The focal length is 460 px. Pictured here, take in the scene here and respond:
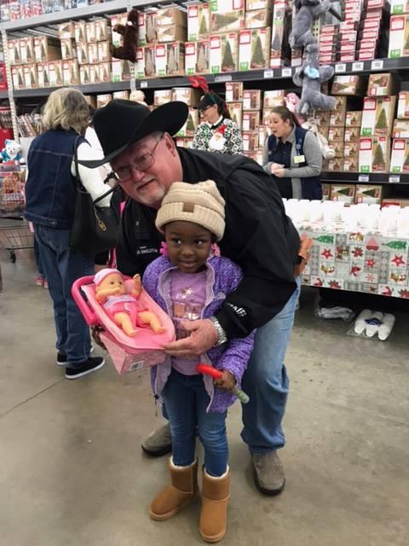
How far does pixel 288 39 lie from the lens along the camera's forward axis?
4109 mm

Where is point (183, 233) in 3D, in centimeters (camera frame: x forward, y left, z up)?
(124, 6, 11)

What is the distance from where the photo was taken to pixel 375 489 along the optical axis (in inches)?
70.8

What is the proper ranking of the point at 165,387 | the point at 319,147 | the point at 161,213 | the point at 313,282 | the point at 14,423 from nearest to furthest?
the point at 161,213
the point at 165,387
the point at 14,423
the point at 313,282
the point at 319,147

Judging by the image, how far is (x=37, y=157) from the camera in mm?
2383

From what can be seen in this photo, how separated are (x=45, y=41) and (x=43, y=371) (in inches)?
173

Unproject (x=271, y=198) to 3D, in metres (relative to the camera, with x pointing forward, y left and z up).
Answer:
(1.43, -0.21, 0.23)

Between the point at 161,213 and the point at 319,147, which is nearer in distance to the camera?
the point at 161,213

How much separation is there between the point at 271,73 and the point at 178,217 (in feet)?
11.3

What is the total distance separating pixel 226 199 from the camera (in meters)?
1.37

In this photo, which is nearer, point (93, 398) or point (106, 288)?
point (106, 288)

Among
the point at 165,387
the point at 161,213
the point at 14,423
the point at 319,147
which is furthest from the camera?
the point at 319,147

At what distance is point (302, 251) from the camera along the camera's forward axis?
1.76 m

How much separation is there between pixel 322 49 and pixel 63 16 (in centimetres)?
313

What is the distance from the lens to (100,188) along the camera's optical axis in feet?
7.72

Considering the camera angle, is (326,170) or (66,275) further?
(326,170)

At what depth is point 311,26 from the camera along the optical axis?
3893 millimetres

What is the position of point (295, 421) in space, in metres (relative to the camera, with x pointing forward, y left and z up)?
(2.23, -0.44, -0.72)

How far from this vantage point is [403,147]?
385 centimetres

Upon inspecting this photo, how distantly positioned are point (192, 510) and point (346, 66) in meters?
3.59

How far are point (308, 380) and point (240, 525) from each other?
3.62ft

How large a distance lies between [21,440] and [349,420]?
156 cm

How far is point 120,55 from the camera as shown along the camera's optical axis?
4.71m
